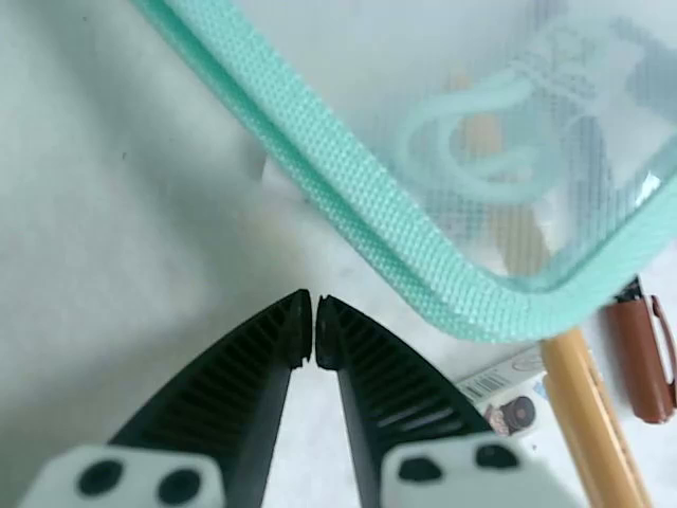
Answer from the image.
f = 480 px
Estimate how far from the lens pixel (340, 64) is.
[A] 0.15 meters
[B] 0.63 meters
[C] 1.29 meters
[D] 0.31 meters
A
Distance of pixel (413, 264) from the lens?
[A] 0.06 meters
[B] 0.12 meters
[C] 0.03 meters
B
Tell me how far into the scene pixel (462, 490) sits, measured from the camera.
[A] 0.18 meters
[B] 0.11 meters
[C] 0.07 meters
C
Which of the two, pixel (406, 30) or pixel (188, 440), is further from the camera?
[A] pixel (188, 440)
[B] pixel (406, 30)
B
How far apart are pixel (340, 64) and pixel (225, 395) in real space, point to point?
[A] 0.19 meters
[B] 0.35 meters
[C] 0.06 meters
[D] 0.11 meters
D
